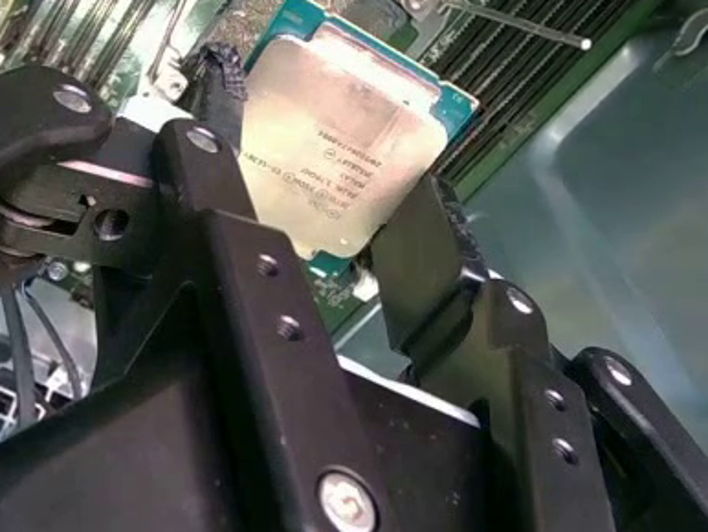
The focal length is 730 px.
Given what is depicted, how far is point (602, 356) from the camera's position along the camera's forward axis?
0.418ft

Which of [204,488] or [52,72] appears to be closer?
[204,488]

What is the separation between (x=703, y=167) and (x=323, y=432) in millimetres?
170

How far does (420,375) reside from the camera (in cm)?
13.4

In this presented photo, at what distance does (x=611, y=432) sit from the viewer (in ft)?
0.382

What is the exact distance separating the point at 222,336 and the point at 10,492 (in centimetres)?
2.8

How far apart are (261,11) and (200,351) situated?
174 millimetres

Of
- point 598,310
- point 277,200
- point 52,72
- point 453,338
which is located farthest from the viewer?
point 598,310

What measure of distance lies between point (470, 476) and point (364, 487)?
2.6 centimetres

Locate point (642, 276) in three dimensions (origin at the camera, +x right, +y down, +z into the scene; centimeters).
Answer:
(7.6, 0.2, 20.3)

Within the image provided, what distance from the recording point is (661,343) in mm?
188

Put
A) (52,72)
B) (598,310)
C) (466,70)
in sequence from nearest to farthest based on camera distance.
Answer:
(52,72) < (598,310) < (466,70)

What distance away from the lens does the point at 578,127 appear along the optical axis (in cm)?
25.8

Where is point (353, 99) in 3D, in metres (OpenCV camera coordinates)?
(0.000, -0.033, 0.144)

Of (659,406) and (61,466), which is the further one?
(659,406)

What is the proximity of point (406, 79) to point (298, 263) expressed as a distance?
70 mm

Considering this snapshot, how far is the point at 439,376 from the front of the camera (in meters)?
0.127

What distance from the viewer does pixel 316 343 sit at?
0.082 metres

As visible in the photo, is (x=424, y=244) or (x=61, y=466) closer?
(x=61, y=466)

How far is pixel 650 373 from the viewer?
0.186 meters

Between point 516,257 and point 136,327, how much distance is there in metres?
0.170

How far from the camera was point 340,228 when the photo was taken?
16.3 centimetres

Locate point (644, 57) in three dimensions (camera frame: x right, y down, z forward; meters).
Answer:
(0.095, -0.069, 0.246)
